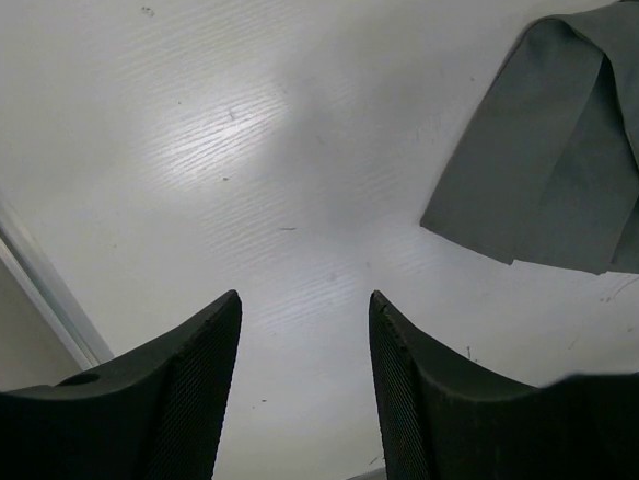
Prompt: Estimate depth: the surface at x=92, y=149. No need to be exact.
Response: approximately 30 cm

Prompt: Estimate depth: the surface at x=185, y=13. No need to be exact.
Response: approximately 28 cm

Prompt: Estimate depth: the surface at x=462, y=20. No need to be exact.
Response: approximately 28 cm

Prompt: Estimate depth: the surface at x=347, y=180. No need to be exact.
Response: approximately 31 cm

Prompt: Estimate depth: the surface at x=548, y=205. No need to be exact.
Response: approximately 31 cm

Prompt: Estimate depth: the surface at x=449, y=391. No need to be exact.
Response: approximately 6 cm

